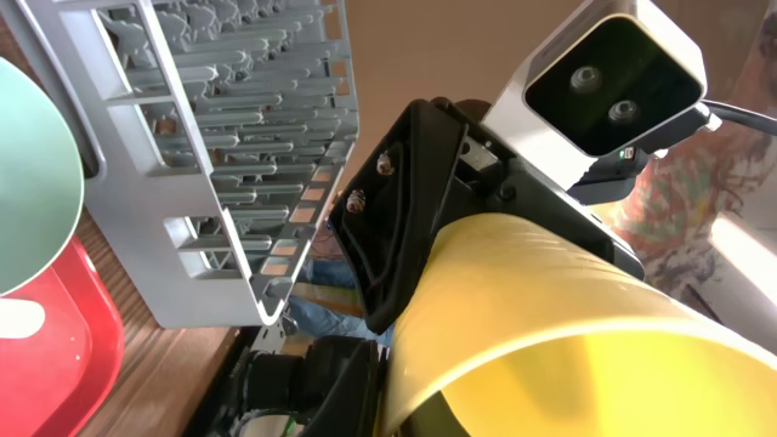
how much further forward from fingertips to the mint green bowl near (41, 175) -> About 0.137 m along the axis.
Relative to my gripper, is the mint green bowl near (41, 175) on the left or the right? -> Should be left.
